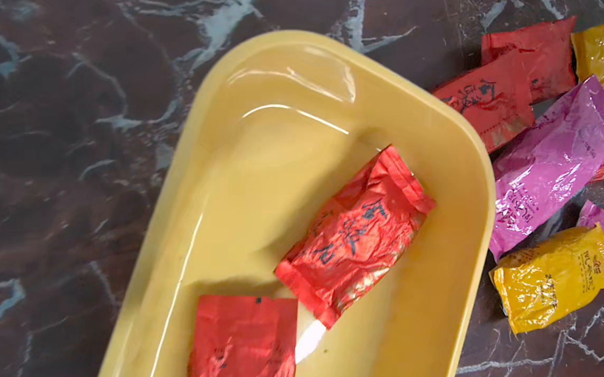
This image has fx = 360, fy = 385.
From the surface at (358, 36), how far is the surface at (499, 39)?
approx 10.5cm
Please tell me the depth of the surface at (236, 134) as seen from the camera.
Around 21.3cm.
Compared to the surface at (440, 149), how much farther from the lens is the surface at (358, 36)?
Approximately 3.8cm.
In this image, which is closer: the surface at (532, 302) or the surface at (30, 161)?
Pretty sure it's the surface at (30, 161).
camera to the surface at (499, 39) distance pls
Approximately 24.7cm.
